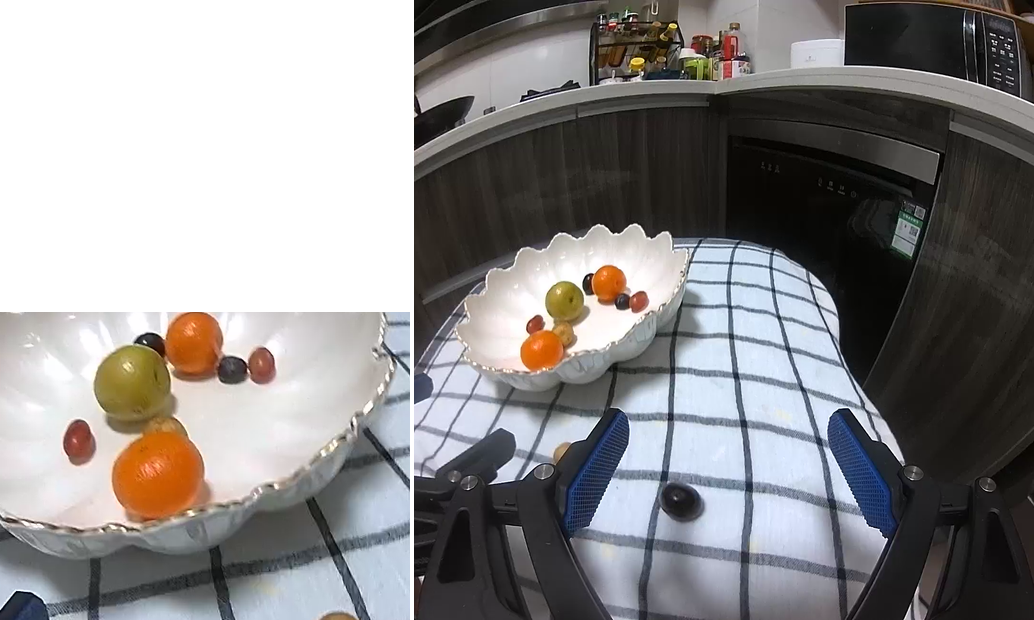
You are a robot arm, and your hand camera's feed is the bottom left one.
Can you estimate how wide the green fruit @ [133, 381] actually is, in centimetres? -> 5 cm
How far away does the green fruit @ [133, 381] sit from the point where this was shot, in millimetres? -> 270 mm
